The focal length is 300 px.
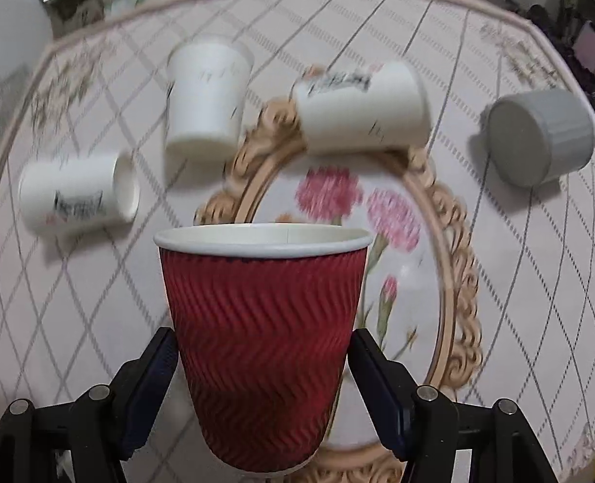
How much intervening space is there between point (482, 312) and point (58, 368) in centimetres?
37.5

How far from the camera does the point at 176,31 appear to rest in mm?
298

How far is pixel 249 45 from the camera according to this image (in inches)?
11.08

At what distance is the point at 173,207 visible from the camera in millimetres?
230

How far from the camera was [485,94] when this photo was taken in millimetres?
264

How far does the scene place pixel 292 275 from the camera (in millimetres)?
77

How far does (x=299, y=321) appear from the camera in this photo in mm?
81

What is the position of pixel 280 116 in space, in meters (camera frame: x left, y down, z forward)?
(0.013, -0.112, 0.252)

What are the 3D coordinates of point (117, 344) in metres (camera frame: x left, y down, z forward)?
(0.144, 0.083, 0.200)

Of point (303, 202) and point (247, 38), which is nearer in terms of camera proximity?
point (303, 202)

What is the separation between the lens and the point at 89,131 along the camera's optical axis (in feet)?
0.848

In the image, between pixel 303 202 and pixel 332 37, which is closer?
pixel 303 202

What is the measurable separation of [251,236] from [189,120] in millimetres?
107

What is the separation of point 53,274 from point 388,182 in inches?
12.51

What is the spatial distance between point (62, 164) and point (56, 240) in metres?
0.098

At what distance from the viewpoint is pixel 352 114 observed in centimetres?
19.5

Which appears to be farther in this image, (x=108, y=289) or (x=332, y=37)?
(x=332, y=37)

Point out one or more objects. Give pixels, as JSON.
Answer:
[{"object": "grey ribbed tub", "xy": [541, 134]}]
